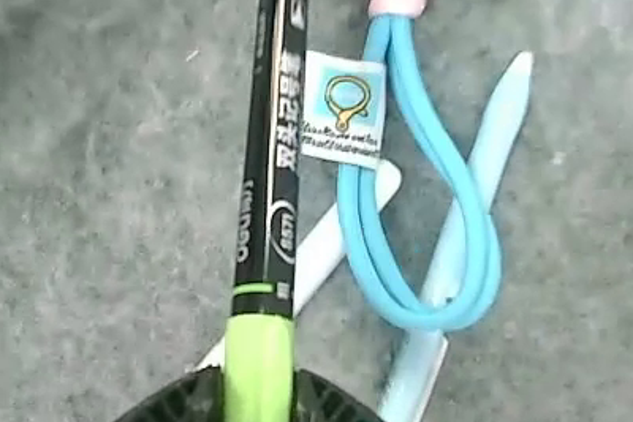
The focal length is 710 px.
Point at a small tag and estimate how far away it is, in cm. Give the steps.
Pixel: (345, 128)
Opposite edges: (337, 161), (348, 59)
Size in the image = sqrt((348 - 337)^2 + (161 - 59)^2) = 103 px
True size: about 2.7 cm
Depth = focal length * true size / size in the image = 710 * 2.7 / 103 = 18.6 cm
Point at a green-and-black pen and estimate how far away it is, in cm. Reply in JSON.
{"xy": [271, 198], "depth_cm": 13.7}
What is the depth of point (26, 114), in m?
0.194
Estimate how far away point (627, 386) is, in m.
0.235
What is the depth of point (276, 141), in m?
0.140
